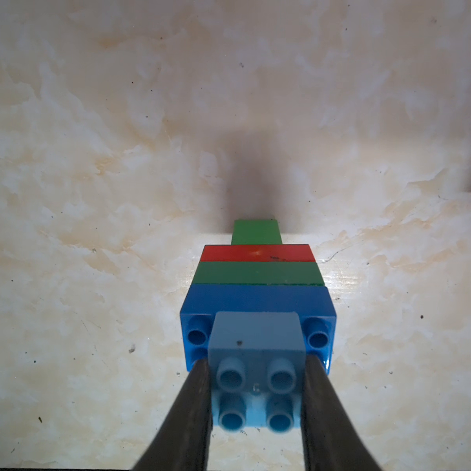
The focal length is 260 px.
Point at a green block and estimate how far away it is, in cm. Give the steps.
Position in the image: (252, 231)
Edge pixels: (232, 232), (279, 232)
Size in the image = 279 - 232 = 47 px
Actual size ≈ 3.2 cm
Depth = focal length × actual size / size in the image = 260 × 3.2 / 47 = 17.7 cm
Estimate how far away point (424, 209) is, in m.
0.197
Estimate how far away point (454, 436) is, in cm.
26.4
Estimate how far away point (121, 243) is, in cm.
20.3
